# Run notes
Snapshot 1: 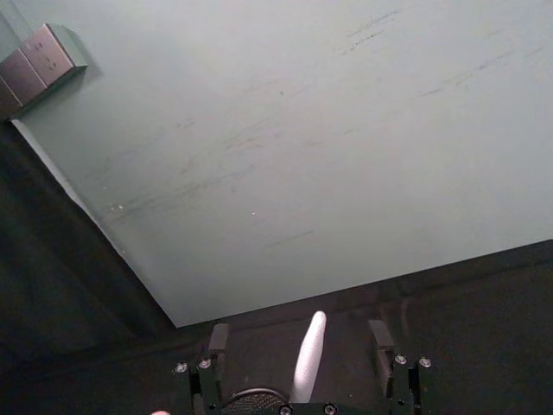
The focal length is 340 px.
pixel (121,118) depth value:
75 cm
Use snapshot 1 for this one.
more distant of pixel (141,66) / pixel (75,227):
pixel (75,227)
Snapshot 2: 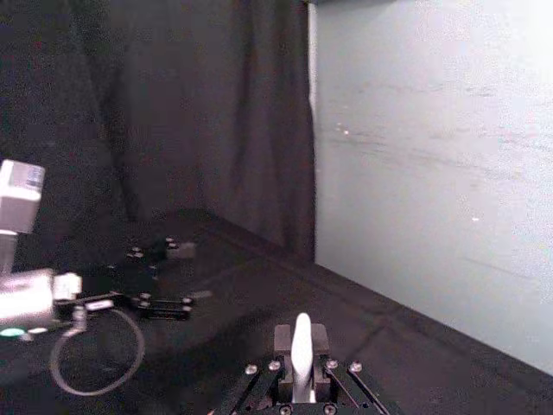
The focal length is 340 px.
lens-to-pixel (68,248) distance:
72 cm
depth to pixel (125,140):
75 cm
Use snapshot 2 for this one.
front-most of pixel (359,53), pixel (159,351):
pixel (159,351)
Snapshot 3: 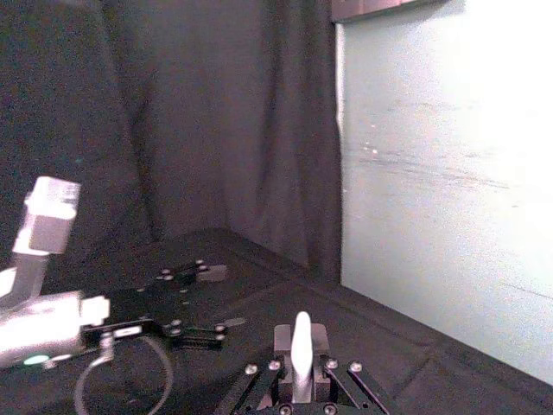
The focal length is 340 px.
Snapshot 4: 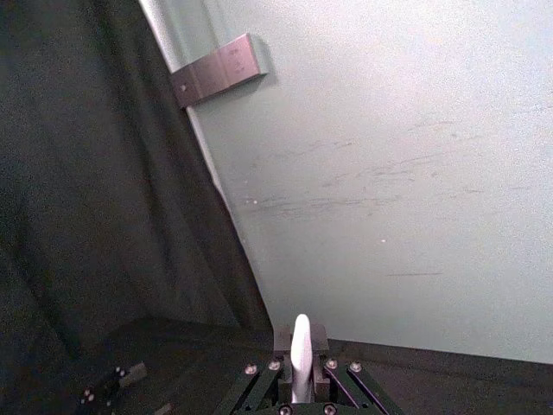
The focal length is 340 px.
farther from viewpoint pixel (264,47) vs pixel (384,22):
pixel (264,47)
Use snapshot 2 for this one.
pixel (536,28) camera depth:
54 cm
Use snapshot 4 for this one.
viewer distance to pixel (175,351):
69 cm
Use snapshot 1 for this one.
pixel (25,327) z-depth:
80 cm
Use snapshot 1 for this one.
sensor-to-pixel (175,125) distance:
73 cm
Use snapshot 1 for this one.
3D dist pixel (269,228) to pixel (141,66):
44 cm
